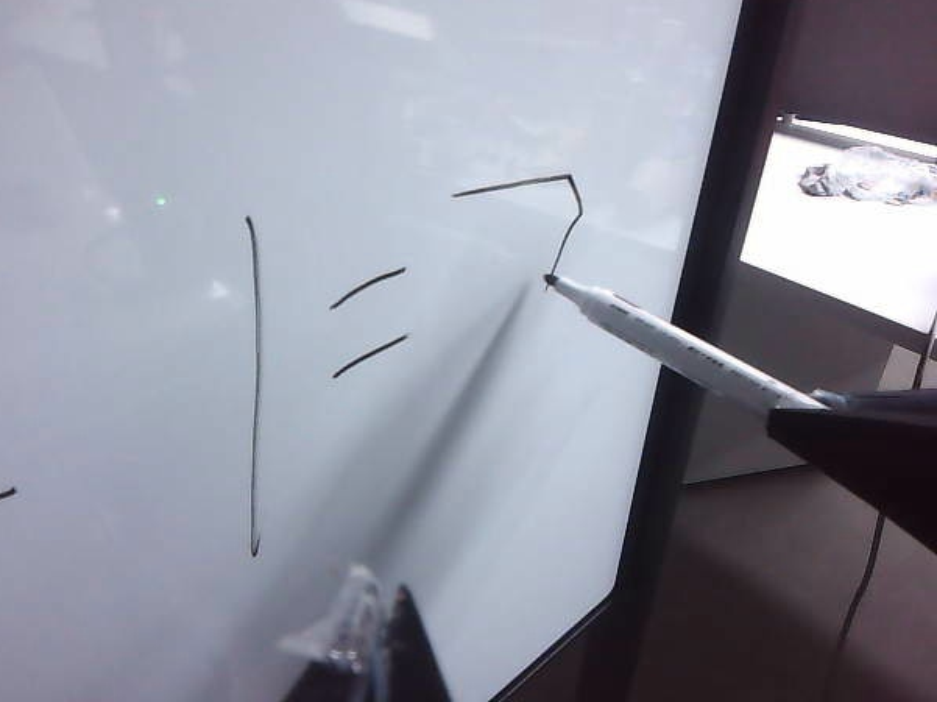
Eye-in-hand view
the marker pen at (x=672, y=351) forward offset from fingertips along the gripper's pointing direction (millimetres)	169
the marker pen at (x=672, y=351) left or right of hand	right
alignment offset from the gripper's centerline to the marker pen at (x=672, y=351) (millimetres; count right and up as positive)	92, -60
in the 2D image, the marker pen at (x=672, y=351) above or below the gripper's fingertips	above
